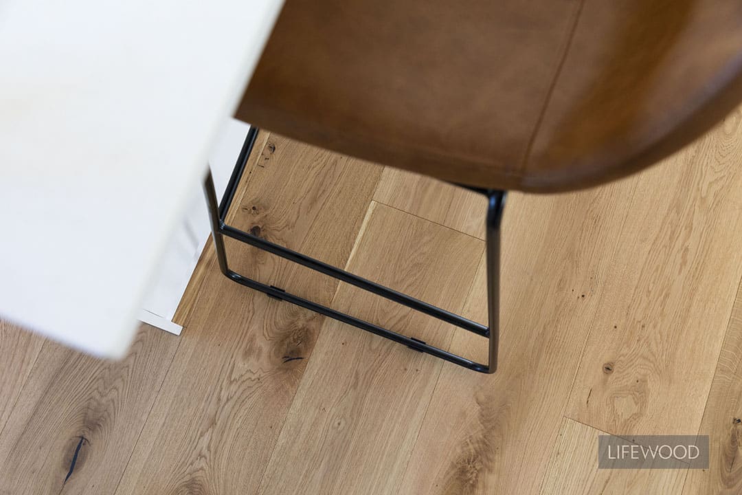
Seen from the camera, the black tubular leg at column 361, row 281 lies at a depth of 1.43 m.
